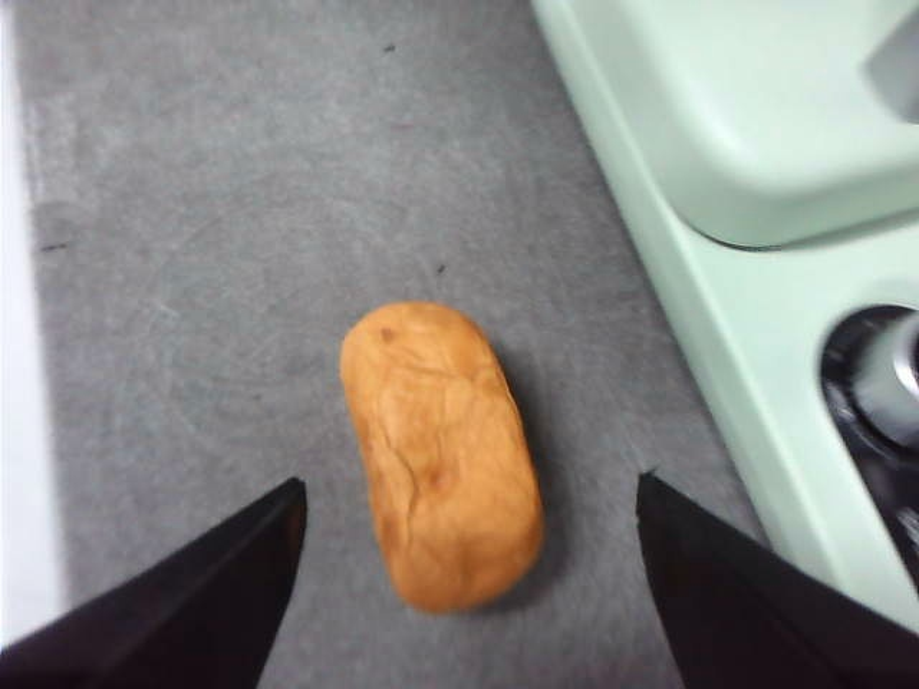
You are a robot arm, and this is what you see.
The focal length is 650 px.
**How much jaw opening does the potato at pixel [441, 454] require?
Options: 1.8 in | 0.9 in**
1.8 in

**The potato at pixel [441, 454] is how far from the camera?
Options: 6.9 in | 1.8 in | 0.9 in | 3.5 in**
6.9 in

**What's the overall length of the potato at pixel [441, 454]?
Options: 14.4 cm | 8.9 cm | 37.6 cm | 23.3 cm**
8.9 cm

